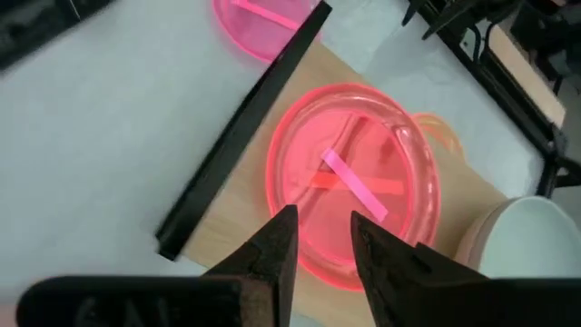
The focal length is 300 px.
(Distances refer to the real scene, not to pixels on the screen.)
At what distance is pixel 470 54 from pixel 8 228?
71.3 centimetres

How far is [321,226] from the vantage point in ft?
0.711

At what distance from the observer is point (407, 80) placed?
1.646ft

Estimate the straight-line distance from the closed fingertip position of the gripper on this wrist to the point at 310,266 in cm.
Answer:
10.7

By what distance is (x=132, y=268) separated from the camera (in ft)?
0.943

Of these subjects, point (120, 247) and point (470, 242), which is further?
point (120, 247)

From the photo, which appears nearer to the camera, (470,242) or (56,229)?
(470,242)

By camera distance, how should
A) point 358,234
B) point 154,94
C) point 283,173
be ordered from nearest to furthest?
point 358,234, point 283,173, point 154,94

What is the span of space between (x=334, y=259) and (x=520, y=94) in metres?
0.630

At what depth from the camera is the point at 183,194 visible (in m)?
0.319

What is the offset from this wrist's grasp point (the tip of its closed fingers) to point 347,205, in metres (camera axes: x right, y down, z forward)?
(0.032, 0.013, 0.120)

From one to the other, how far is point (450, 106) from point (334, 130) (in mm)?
400

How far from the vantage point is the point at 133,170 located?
30.5 cm

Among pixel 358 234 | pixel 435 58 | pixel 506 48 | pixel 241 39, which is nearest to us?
pixel 358 234

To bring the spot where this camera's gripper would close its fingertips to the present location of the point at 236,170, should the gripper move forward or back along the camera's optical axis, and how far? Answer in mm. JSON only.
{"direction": "forward", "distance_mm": 96}

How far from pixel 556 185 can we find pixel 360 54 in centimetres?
52.9

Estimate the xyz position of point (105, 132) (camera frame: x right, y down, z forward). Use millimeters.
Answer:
(-193, -34, 302)

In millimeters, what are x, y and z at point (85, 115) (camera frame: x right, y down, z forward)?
(-211, -50, 297)

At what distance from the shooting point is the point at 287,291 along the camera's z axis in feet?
0.258

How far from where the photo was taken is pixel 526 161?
59.6 cm

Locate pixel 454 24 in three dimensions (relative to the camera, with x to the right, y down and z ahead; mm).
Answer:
(295, -257, 530)

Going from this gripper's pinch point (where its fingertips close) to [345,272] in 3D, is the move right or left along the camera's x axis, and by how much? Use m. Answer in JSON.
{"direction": "right", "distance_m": 0.028}

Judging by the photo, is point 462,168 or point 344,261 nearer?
point 344,261

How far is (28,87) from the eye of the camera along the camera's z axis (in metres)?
0.282

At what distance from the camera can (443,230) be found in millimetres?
266

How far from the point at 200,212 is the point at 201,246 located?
0.043 meters

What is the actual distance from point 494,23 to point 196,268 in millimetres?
599
